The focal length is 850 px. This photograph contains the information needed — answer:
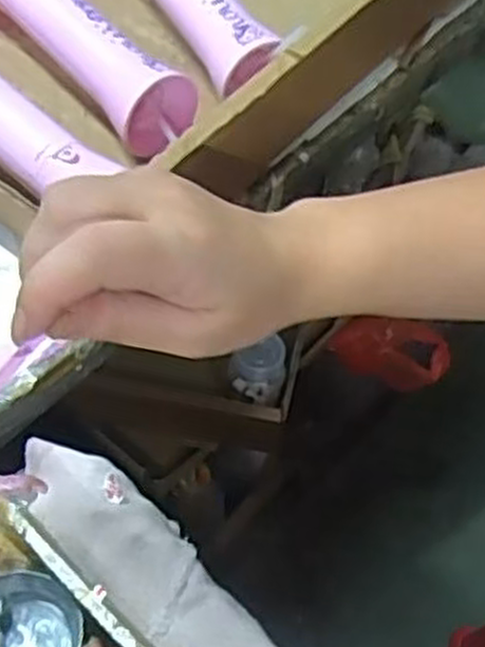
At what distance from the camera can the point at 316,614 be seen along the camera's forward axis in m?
1.046

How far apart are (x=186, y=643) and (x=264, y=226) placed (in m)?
0.179

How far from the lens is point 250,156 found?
47.8 cm

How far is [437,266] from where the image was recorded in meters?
0.359

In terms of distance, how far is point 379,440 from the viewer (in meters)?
1.165

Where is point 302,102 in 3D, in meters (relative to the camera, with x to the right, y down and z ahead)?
(0.033, -0.121, 0.490)

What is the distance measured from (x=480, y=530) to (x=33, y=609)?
0.889 metres

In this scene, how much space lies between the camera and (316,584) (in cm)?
107.0

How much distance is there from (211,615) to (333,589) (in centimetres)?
75.4

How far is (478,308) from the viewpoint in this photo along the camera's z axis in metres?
0.381

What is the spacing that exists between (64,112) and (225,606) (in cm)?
31.8

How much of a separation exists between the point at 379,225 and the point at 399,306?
38mm

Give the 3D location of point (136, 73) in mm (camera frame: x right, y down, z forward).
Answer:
(-57, -133, 478)

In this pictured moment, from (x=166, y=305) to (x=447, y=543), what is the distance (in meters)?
0.913

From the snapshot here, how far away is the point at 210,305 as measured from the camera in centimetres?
31.0

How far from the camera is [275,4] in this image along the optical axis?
1.921ft

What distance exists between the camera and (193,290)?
0.301 metres

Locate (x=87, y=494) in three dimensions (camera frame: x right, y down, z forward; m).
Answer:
(-0.072, 0.080, 0.389)

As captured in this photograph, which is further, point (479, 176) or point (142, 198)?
point (479, 176)
